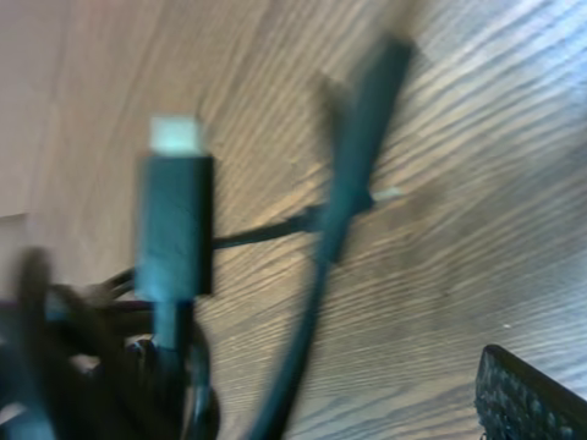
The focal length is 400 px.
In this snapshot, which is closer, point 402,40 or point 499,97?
point 499,97

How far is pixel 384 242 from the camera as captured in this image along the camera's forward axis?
0.826ft

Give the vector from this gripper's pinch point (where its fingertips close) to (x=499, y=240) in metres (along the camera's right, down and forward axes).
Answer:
(0.100, -0.024, 0.103)

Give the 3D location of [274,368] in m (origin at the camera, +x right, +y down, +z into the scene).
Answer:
(-0.017, 0.140, 0.377)

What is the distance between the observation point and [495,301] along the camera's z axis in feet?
0.679

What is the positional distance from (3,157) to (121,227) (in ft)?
1.158

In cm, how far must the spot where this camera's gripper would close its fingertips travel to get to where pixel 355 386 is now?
23.2

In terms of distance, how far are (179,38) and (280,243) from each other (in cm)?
20.7

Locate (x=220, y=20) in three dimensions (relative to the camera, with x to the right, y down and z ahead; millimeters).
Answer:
(-57, -158, 316)

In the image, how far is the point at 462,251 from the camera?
0.702 feet

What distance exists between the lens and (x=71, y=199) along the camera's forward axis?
0.701m

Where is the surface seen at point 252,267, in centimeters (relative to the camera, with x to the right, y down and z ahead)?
(-3.6, 4.3, 36.4)

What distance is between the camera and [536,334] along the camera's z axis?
0.195 meters

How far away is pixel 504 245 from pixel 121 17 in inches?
17.02

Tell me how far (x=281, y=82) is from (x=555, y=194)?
0.191 m

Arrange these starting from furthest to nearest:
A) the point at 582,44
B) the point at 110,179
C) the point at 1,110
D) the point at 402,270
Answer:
the point at 1,110 → the point at 110,179 → the point at 402,270 → the point at 582,44

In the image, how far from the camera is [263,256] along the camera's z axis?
1.140ft

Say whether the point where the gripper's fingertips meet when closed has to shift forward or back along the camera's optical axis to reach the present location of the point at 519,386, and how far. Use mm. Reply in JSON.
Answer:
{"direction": "back", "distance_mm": 23}

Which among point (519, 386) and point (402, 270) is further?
point (402, 270)

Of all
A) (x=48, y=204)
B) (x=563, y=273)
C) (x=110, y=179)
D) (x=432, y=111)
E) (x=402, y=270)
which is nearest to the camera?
(x=563, y=273)

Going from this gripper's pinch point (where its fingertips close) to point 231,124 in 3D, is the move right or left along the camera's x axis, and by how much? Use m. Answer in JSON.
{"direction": "left", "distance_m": 0.059}

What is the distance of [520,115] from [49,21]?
57.4cm

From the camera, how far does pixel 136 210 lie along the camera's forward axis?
0.515 meters

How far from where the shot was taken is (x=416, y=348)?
25.3cm

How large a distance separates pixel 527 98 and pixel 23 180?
0.940 m

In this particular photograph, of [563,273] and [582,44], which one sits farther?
[563,273]

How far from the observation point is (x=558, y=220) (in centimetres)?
17.6
